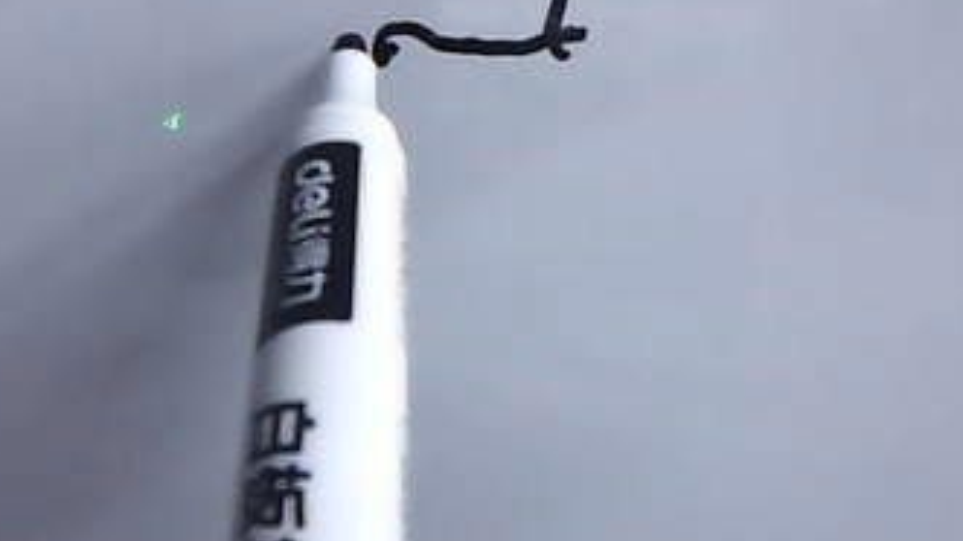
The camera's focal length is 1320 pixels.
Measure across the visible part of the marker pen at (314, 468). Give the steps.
Physical span ≈ 1.3 cm
Opposite edges: (242, 459), (400, 480)
Span in the image = √((400 - 242)² + (480 - 459)²) = 159 px
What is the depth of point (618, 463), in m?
0.184
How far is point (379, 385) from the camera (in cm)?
11.5
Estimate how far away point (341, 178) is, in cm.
13.2
